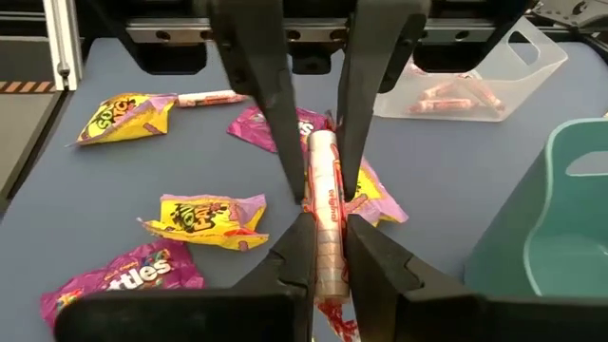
From this vantage point, how far off is the point at (x=216, y=103)?
A. 314 mm
B. 68 mm
C. 113 mm
D. 188 mm
Answer:
A
Depth reading at the point at (x=97, y=236)?
A. 213 mm
B. 108 mm
Answer:
A
How do the point at (x=549, y=275) and the point at (x=284, y=264) compare, which is closer to the camera?
A. the point at (x=284, y=264)
B. the point at (x=549, y=275)
Answer:
A
Is it the case that the point at (x=159, y=42) lies farther from the camera than the point at (x=387, y=173)?
A. No
B. Yes
Answer:
A
